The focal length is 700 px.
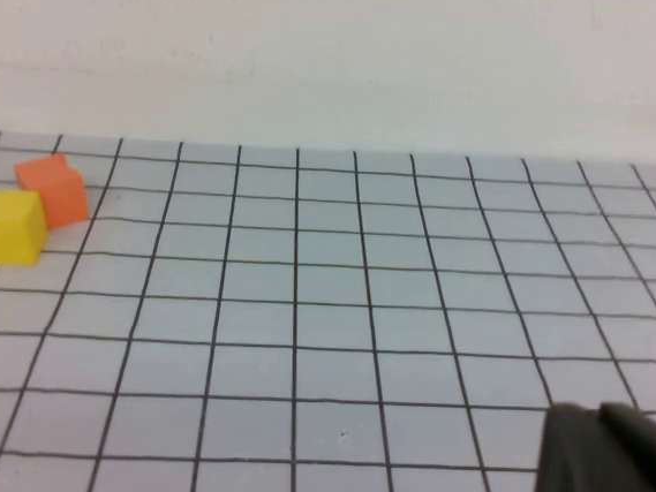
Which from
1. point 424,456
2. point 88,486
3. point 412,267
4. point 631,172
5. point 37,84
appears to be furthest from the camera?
point 631,172

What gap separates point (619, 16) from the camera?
1.914 ft

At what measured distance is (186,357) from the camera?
42.3 cm

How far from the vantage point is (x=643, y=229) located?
59.7 centimetres

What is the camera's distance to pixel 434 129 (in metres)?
0.63

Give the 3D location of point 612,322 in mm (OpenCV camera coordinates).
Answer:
(200, 54, 497)

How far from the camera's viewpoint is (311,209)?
564mm

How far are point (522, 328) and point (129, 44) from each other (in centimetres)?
37.1

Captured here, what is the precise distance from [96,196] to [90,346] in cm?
16.0

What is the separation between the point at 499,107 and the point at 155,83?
298 mm

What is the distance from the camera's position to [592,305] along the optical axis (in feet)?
1.67

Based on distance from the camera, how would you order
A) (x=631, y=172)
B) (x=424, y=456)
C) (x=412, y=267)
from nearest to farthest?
1. (x=424, y=456)
2. (x=412, y=267)
3. (x=631, y=172)

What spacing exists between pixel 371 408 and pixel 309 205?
0.682 ft

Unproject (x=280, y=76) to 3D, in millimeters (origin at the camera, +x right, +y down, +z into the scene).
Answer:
(-40, -141, 589)

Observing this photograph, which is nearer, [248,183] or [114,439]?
[114,439]

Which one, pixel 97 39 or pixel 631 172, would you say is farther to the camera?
pixel 631 172

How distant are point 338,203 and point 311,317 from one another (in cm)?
13.9

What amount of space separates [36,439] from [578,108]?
512 millimetres

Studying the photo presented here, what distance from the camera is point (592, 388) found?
17.43 inches

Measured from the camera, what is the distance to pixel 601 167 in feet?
2.21

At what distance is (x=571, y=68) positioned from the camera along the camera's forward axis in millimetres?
609

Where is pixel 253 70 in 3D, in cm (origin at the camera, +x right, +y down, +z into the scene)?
(-6.2, -14.5, 58.4)
